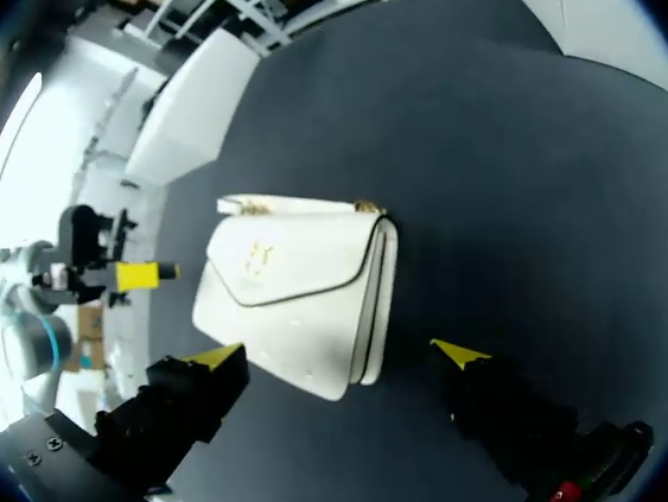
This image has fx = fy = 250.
<question>What margin of depth does the point at (229, 425) have over the point at (503, 266) in cm? Use a full sentence.</question>
<answer>The additional distance from the camera to the point at (229, 425), beyond the point at (503, 266), is 12.2 centimetres.</answer>
<question>Guess how far the point at (233, 118) is from the lens. Report lengths in cm. Use a full sentence.</question>
<answer>Looking through the camera, the point at (233, 118) is about 43.9 centimetres away.</answer>
<question>What distance separates the point at (331, 302) from the camera in cm? Use a full sentence.</question>
<answer>The point at (331, 302) lies at roughly 16.3 centimetres from the camera.</answer>
